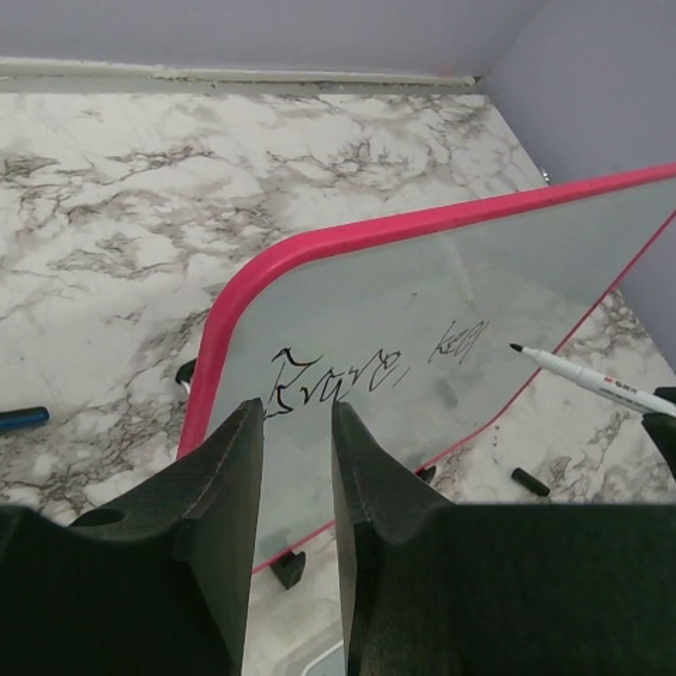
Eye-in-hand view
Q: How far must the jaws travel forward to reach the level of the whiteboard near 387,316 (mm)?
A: 53 millimeters
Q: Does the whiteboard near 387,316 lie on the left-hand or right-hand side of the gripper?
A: right
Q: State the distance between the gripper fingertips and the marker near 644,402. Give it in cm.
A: 18.9 centimeters
